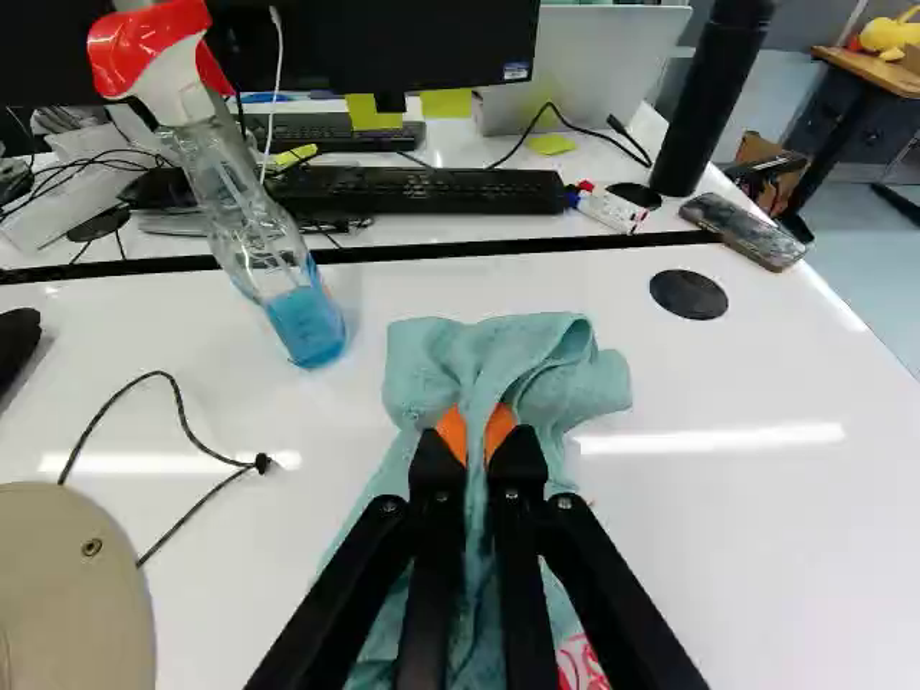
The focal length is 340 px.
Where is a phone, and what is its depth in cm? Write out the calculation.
Position in the image: (755, 237)
Edges: (691, 200), (796, 262)
Apparent span = sqrt((796 - 691)**2 + (262 - 200)**2) = 122 px
Physical span ~ 16.4 cm
Depth = focal length * physical span / apparent span = 340 * 16.4 / 122 = 45.7 cm
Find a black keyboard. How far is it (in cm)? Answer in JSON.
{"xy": [305, 190], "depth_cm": 49.9}
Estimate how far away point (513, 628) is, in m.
0.086
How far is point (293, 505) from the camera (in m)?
0.273
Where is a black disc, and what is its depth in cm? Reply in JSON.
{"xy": [684, 293], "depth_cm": 41.9}
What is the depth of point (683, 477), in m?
0.286
